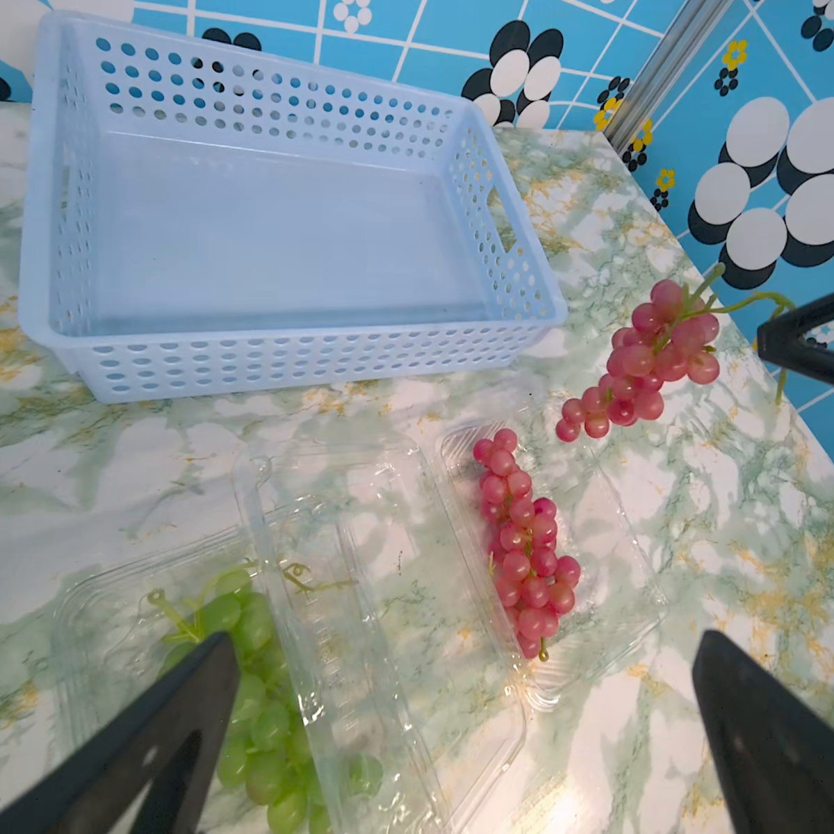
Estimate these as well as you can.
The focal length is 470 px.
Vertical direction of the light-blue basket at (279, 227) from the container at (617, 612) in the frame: up
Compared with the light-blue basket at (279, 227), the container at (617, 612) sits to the right in the photo.
